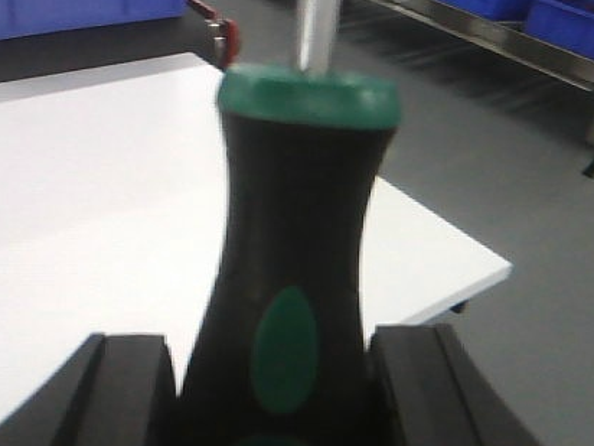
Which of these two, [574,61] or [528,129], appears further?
[528,129]

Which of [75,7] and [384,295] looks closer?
[384,295]

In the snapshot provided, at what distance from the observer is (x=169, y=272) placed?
732mm

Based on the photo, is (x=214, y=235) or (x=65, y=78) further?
(x=65, y=78)

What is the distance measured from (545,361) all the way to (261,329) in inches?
71.81

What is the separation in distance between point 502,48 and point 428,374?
2.862 m

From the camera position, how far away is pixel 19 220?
768 millimetres

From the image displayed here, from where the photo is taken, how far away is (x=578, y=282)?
2.072 metres

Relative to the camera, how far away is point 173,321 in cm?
67.4

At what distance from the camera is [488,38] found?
279.9 cm

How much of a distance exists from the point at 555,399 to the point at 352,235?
5.706 ft

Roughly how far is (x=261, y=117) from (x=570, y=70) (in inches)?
108.39

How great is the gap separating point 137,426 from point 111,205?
0.755m

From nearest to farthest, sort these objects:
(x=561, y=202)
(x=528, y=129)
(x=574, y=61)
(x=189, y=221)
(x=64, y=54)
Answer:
1. (x=189, y=221)
2. (x=64, y=54)
3. (x=561, y=202)
4. (x=574, y=61)
5. (x=528, y=129)

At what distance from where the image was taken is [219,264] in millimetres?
105

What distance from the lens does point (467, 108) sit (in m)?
2.969

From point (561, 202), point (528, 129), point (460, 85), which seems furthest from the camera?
point (460, 85)

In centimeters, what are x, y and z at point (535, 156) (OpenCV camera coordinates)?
(88.1, -24.7, 267.6)

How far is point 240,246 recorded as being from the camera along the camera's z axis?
99 mm

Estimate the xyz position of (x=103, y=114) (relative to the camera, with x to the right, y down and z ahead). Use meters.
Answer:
(-0.273, -0.152, 0.988)

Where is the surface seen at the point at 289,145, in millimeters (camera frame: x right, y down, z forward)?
(-1, -10, 94)

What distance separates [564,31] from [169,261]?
89.62 inches

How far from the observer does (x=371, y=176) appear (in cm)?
10.2
